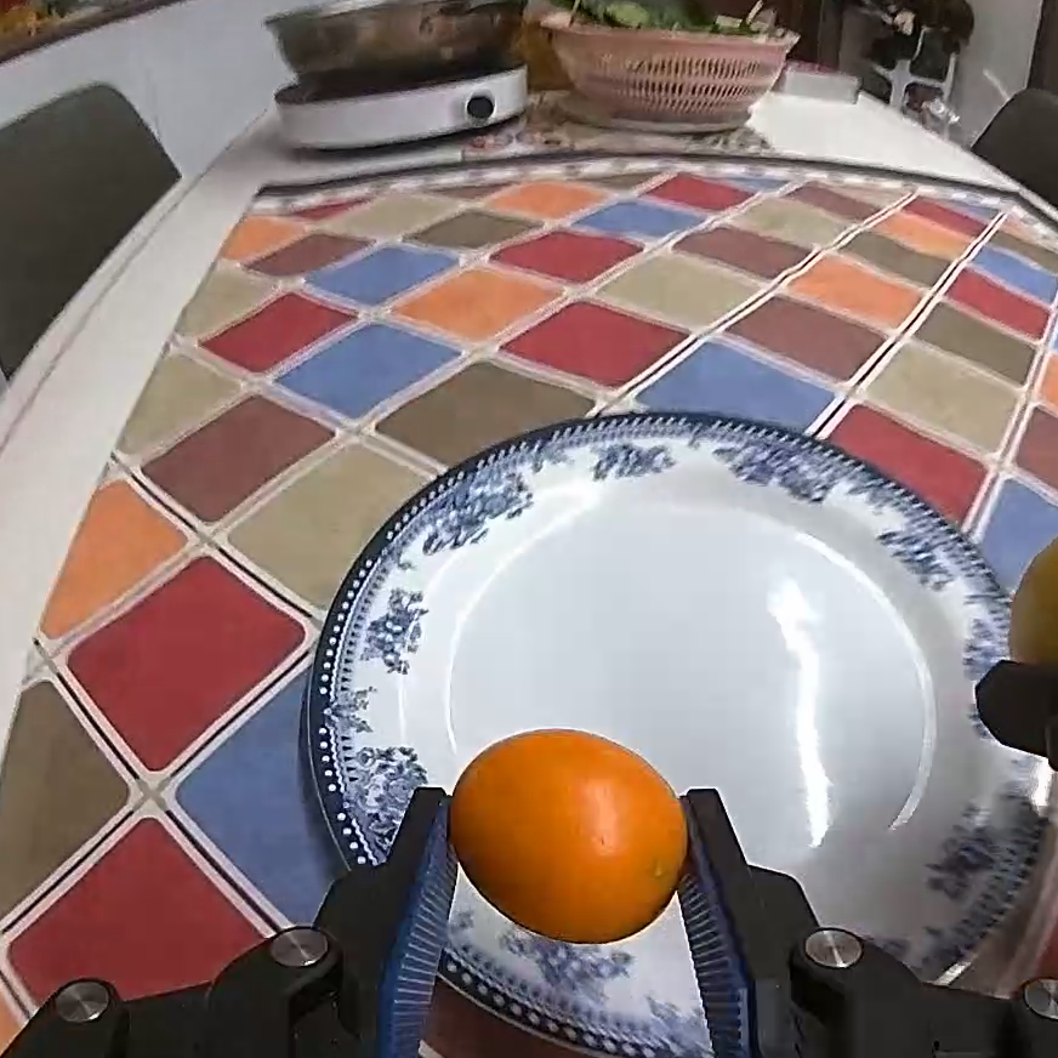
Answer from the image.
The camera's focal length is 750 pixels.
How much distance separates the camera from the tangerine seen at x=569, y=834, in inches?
About 3.7 in
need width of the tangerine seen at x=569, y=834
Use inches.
About 1.4 in
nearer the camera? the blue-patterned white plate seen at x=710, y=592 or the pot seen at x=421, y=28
The blue-patterned white plate
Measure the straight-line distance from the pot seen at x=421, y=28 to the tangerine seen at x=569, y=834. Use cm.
About 65.1 cm
